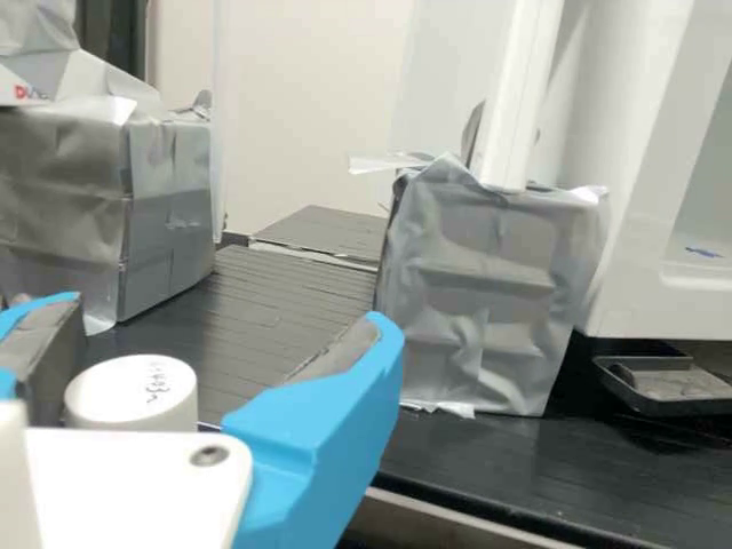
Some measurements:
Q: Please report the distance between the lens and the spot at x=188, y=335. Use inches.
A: Roughly 11.3 in
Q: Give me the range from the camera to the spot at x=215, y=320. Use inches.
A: Roughly 12.3 in
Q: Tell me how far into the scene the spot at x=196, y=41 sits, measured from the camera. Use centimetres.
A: Roughly 103.0 cm
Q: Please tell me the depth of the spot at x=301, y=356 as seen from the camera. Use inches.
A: Roughly 11.1 in
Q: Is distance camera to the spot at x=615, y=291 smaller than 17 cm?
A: Nope
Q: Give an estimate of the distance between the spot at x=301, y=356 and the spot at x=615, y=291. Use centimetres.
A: Roughly 17.0 cm
